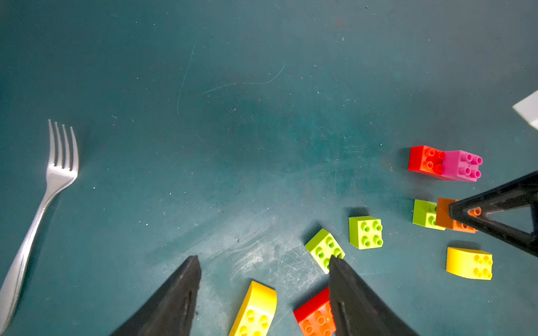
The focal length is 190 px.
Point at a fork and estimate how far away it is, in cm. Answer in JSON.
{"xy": [62, 172], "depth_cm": 18.7}
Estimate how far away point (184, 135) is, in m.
0.213
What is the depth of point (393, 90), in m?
0.260
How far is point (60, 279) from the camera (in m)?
0.186
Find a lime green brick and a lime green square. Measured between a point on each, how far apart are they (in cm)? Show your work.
Lime green brick: pixel (322, 246), depth ≈ 21.7 cm
Lime green square: pixel (424, 209), depth ≈ 24.3 cm
Gap in the image plane ≈ 14.5 cm
Depth gap = 24.3 - 21.7 = 2.6 cm
Total distance = sqrt(gap in the image plane^2 + depth gap^2) = sqrt(14.5^2 + 2.6^2) = 14.7 cm
